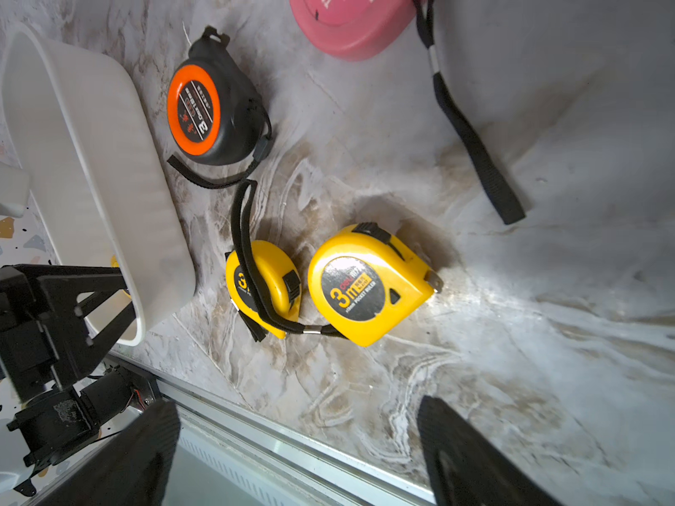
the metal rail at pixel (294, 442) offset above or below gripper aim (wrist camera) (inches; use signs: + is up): -7
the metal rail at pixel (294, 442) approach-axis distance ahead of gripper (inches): 4
